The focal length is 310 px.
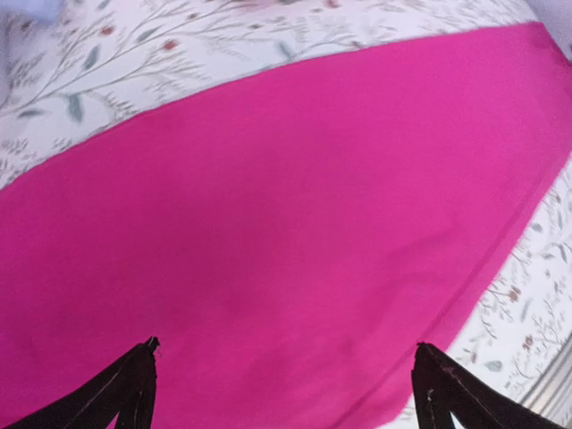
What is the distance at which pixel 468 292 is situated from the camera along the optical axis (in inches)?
8.41

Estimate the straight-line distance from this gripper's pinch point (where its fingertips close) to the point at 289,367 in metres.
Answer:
0.104

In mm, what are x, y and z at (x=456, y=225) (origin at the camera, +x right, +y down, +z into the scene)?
(144, 13, 227)

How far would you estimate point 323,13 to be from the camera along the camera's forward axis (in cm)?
26.2

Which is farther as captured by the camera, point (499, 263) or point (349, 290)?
point (499, 263)

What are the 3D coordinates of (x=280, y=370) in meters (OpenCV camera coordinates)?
(-0.002, 0.105, 0.182)

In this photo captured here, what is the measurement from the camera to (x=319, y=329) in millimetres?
191

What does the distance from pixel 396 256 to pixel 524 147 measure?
221mm

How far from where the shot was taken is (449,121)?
250mm

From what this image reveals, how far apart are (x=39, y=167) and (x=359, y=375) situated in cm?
28.5

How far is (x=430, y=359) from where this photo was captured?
0.081 m

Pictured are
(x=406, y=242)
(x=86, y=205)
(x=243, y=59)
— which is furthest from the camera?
(x=243, y=59)

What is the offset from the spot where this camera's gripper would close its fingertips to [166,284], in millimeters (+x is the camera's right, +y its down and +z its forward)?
(-75, -4, 89)

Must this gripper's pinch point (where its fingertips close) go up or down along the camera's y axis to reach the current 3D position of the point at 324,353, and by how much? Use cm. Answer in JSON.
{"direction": "down", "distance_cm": 4.5}

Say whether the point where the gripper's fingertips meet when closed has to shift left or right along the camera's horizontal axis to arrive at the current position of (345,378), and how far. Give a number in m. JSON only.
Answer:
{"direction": "right", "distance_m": 0.042}

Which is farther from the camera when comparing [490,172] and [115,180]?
[490,172]

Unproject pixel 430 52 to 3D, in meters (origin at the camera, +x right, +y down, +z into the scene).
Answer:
(0.156, -0.168, 0.268)

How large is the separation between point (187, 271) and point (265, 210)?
6.5 centimetres

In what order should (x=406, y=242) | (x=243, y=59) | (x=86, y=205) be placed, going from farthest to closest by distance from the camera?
(x=243, y=59), (x=406, y=242), (x=86, y=205)

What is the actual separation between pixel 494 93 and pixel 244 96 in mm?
280

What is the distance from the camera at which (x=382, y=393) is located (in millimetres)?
184

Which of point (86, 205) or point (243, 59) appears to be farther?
point (243, 59)

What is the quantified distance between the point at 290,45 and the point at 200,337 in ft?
0.810

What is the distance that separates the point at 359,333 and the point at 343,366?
2.6cm

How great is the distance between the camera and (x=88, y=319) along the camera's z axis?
6.58 inches

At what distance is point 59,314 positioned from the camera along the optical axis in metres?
0.163

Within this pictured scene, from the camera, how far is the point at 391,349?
19.3cm
